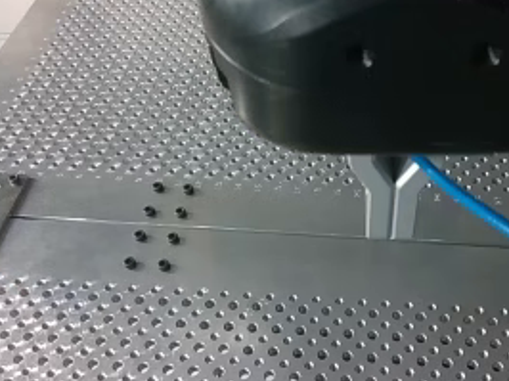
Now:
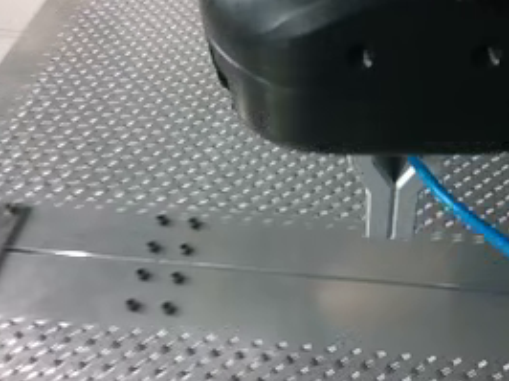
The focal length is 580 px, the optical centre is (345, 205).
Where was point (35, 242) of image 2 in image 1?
[38, 209]
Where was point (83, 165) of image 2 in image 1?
[82, 139]
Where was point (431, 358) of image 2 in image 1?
[409, 305]
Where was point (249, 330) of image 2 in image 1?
[241, 283]
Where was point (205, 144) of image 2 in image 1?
[199, 117]
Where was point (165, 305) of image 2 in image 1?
[162, 263]
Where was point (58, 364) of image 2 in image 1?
[62, 317]
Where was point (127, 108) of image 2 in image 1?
[123, 86]
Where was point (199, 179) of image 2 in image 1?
[193, 149]
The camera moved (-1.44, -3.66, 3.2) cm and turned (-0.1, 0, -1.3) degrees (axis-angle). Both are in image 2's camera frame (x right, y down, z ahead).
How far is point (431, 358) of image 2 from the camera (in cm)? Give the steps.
Match in image 1: (409, 305)
Lens distortion: small
Without the rotation = (409, 305) rotated by (0.1, 0, 1.3) degrees = (407, 305)
Parallax in y = 305 - 358 = -53 px
Pixels from centre = 305 - 205 = 100 px
Depth = (focal length * move down - pixels from centre * move ahead) / parallax = (580 * (-3.66) - 100 * 3.2) / (-53) = (-2122.8 - 320) / (-53) = -2442.8 / (-53) = 46.1 cm
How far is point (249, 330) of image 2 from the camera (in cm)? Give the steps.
Match in image 1: (241, 283)
Lens distortion: small
Without the rotation = (241, 283) rotated by (0.1, 0, 1.3) degrees = (239, 280)
Parallax in y = 280 - 330 = -50 px
Pixels from centre = 280 - 205 = 75 px
Depth = (focal length * move down - pixels from centre * move ahead) / parallax = (580 * (-3.66) - 75 * 3.2) / (-50) = (-2122.8 - 240) / (-50) = -2362.8 / (-50) = 47.3 cm
